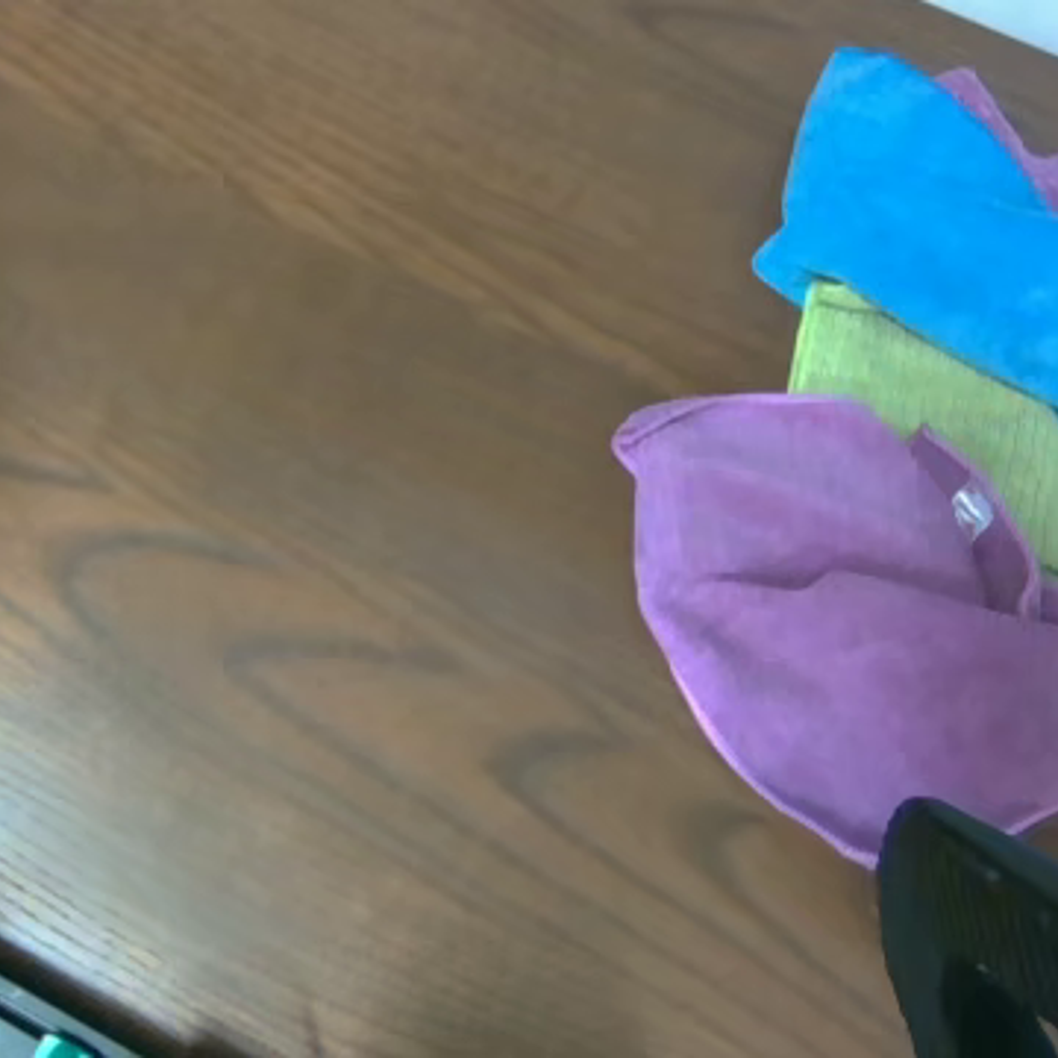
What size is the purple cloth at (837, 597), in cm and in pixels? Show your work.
Actual size ≈ 25.0 cm
Edges: (674, 404), (1028, 824)
Size in pixels = √((1028 − 674)² + (824 − 404)²) = 549 px
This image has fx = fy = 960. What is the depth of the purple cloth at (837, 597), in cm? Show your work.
Depth = focal length × actual size ÷ size in pixels = 960 × 25.0 ÷ 549 = 43.7 cm
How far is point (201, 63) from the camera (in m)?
0.562
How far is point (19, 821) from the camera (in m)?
0.427
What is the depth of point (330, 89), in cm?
56.1
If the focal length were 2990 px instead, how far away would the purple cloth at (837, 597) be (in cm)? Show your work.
Depth = focal length × actual size ÷ size in pixels = 2990 × 25.0 ÷ 549 = 136.2 cm
